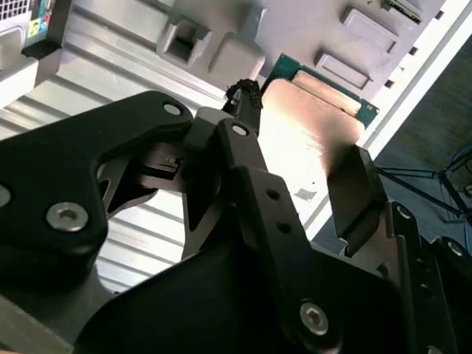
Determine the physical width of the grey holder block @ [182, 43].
The width of the grey holder block @ [182, 43] is 37 mm.
